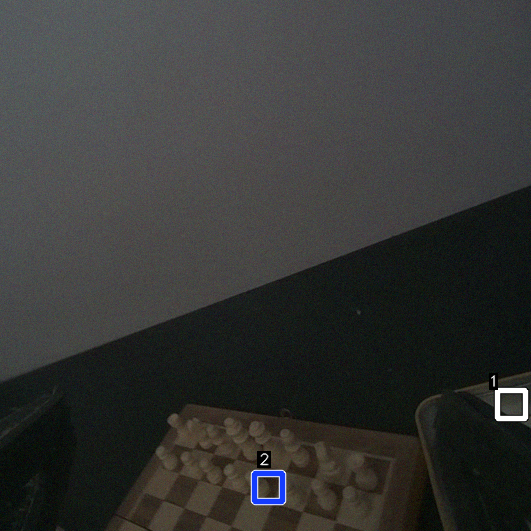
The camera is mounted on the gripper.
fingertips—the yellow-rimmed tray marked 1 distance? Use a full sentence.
The yellow-rimmed tray marked 1 is located 343 mm from the end effector's fingertips.

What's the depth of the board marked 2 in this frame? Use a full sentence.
The z-distance from the camera to the board marked 2 is 390 mm.

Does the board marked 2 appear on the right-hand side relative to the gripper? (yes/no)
Yes.

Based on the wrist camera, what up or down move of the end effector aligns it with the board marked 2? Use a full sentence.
Seen from the wrist camera, the board marked 2 sits off the gripper axis vertically, at 278 mm down.

